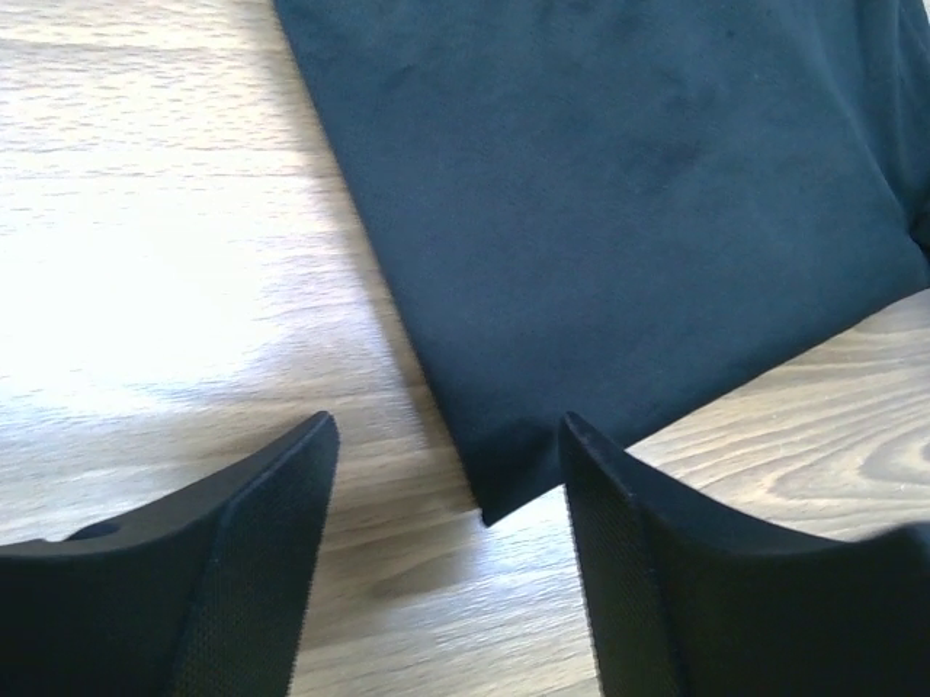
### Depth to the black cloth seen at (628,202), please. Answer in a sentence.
The black cloth seen at (628,202) sits about 18 cm away.

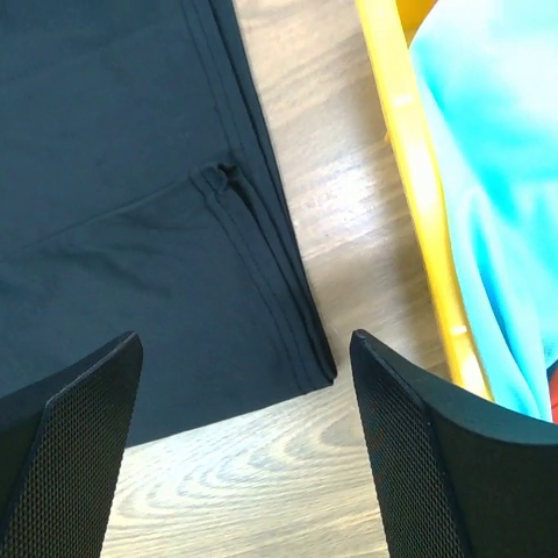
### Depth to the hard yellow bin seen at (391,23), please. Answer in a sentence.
The hard yellow bin seen at (391,23) sits about 16 cm away.

